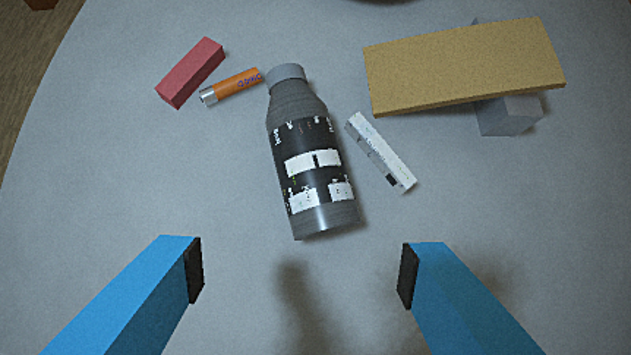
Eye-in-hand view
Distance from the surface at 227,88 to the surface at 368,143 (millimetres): 116
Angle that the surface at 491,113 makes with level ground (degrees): 90
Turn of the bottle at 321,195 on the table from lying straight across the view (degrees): 75
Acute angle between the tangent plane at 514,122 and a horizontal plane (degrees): 89
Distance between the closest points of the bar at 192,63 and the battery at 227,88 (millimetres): 9
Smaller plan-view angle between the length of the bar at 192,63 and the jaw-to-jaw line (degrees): 56
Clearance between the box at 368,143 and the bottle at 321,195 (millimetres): 14
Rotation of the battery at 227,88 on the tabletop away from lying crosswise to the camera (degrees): 27
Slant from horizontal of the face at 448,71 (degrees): 25
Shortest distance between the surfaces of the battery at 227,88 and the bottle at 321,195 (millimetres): 11
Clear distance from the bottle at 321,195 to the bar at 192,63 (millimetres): 53
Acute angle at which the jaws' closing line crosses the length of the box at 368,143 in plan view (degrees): 51
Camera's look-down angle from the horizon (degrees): 74
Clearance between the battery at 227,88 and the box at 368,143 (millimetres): 76
